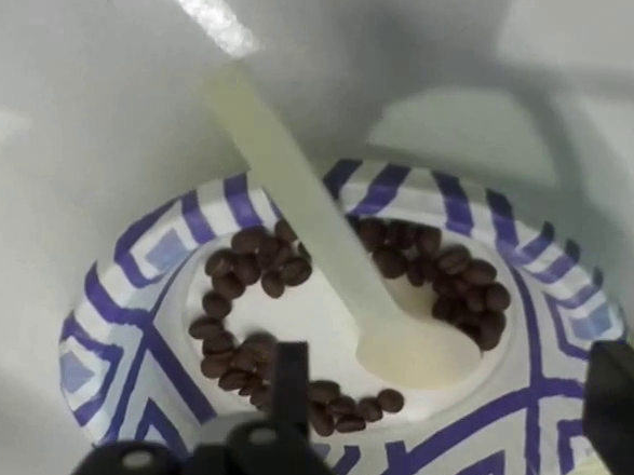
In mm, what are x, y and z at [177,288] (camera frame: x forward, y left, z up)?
(225, 40, -15)

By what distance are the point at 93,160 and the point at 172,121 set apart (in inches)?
0.95

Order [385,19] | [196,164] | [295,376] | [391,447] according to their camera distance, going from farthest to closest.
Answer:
[391,447]
[196,164]
[385,19]
[295,376]

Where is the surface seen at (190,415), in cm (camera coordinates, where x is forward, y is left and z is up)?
(24.7, 4.0, -5.6)

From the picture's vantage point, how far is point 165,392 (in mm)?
237

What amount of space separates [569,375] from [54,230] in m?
0.15

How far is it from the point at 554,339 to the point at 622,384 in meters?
0.07

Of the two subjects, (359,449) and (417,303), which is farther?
(359,449)

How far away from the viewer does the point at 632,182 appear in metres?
0.21

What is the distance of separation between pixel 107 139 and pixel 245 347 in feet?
0.25

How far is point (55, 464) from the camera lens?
0.925 ft

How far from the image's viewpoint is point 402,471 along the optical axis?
257 mm

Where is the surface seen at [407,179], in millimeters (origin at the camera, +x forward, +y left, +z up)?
(171, -19, 12)

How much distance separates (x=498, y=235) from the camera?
0.18 m

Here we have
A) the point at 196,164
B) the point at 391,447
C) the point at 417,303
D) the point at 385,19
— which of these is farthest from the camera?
the point at 391,447

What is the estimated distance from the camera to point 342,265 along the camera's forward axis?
0.17 m

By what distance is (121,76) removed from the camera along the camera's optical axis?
0.624 ft

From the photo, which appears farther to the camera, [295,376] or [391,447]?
[391,447]

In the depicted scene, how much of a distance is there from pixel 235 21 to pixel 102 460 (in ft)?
0.35

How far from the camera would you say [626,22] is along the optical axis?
0.18 metres

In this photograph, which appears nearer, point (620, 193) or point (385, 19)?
point (385, 19)

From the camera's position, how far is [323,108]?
0.638 ft

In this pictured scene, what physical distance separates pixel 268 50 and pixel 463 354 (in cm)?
11.2
